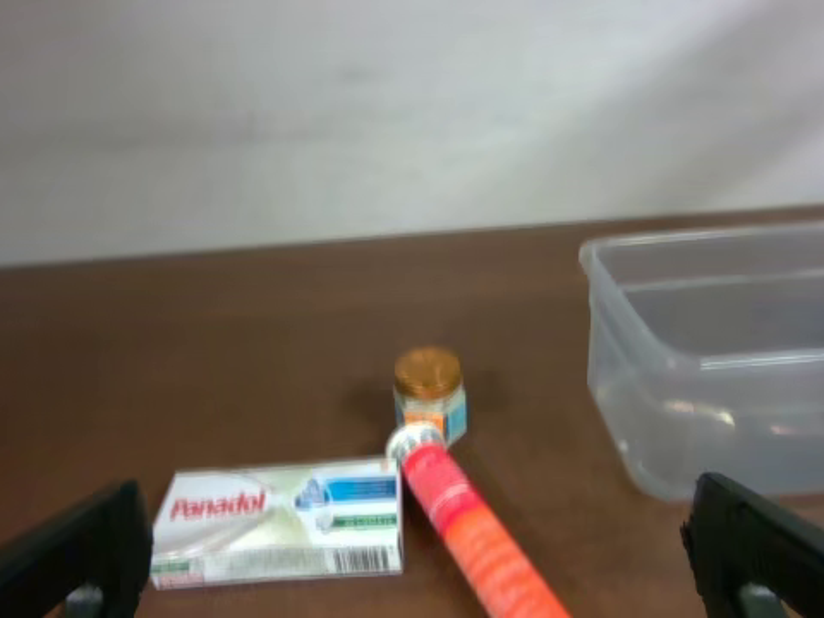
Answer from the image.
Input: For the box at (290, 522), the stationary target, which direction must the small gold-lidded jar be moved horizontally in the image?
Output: left
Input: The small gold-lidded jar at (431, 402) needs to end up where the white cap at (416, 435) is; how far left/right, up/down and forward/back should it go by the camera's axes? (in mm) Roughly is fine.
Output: 9 to the left, 16 down, 14 back
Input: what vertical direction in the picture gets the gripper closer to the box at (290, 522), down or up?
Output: down
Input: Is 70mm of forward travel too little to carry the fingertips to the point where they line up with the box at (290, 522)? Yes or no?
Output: Yes
